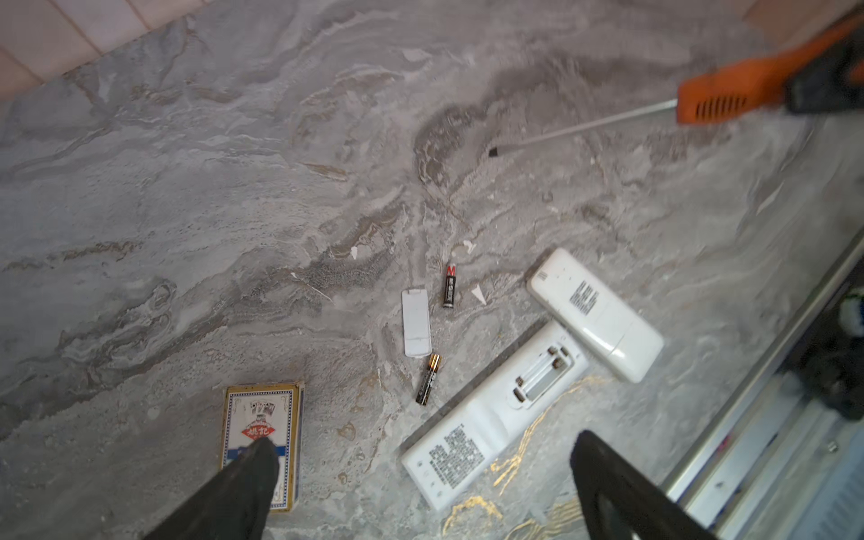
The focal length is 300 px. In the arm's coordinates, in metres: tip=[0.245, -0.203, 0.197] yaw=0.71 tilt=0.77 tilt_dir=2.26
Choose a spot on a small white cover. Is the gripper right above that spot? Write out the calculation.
Small white cover: pixel (415, 322)
Where the gripper would land: (414, 407)
Error right in the image ~ 0.000 m
Error up in the image ~ 0.071 m
Image right, in the arm's axes = (cos(yaw), sin(yaw)) = (cos(0.71), sin(0.71)) = (0.758, 0.652)
Image up, in the arm's axes = (-sin(yaw), cos(yaw)) = (-0.652, 0.758)
Move = error right * image right + error up * image up = 0.000 * (0.758, 0.652) + 0.071 * (-0.652, 0.758) = (-0.046, 0.054) m
Target = tip + move = (0.245, -0.203) + (-0.046, 0.054) = (0.199, -0.149) m
Distance to move = sqrt((-0.046)**2 + 0.054**2) = 0.071 m
Lined up (within 0.02 m)? 0.071 >= 0.02, so no
